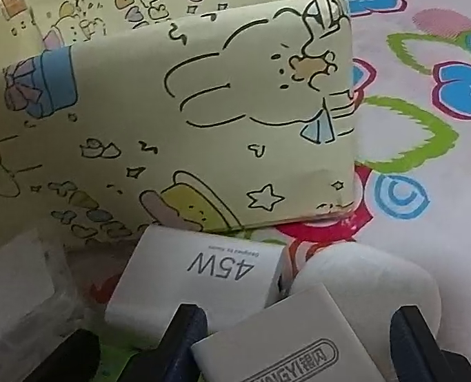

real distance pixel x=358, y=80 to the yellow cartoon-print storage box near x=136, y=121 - 160 mm
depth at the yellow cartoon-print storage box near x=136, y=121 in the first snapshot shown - 137 mm
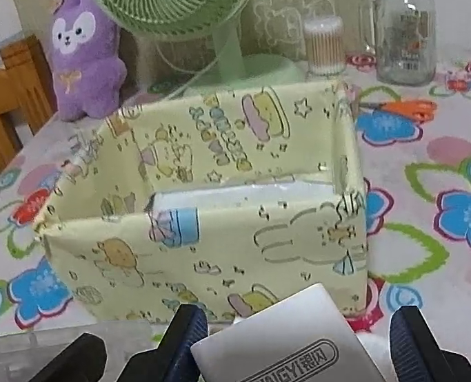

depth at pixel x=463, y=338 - 221 mm
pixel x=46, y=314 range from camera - 320 mm
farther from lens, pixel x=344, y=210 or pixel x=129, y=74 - Pixel x=129, y=74
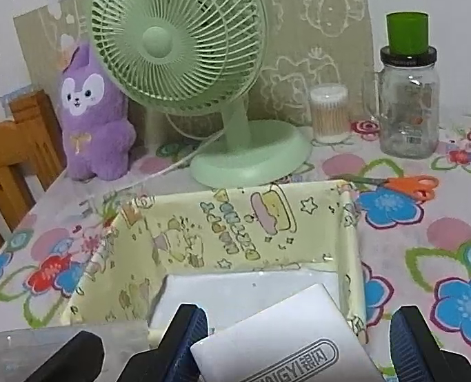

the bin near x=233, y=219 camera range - 367 mm
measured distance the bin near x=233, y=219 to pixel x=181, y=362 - 273 mm
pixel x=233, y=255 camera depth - 384 mm
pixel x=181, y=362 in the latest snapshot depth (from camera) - 95 mm
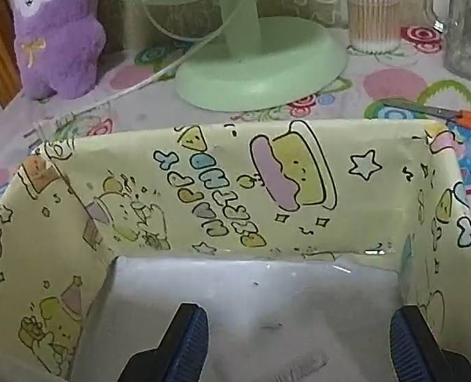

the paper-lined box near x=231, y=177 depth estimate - 194 mm
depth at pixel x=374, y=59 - 396 mm
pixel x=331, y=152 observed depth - 174 mm
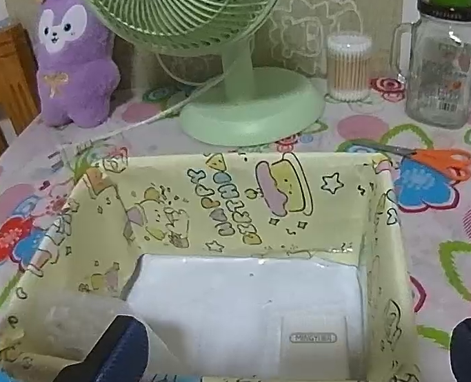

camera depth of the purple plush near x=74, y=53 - 509 mm
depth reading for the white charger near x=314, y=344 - 255 mm
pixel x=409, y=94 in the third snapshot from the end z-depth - 483 mm
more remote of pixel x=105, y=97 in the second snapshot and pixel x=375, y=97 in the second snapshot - Pixel x=105, y=97 in the second snapshot
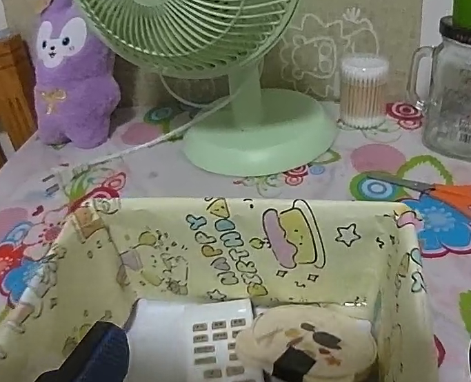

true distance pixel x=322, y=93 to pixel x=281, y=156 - 176 mm
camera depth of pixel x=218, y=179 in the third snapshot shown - 568 mm
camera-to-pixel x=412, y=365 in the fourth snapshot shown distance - 90 mm
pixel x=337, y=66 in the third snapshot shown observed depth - 628 mm
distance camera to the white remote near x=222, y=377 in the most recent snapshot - 223 mm
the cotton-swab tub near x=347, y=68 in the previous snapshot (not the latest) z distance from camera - 483 mm
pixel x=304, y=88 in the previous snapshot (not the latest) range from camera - 502 mm
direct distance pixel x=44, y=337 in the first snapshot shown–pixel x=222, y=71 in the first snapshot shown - 110 mm
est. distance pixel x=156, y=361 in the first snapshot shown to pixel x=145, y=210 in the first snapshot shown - 89 mm
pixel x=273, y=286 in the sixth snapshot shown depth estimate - 260 mm
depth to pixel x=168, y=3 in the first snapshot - 249 mm
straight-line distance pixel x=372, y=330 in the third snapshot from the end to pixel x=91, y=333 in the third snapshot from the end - 155 mm
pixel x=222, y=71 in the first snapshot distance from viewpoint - 123 mm
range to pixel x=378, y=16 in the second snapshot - 481 mm
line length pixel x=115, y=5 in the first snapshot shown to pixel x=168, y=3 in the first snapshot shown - 36 mm
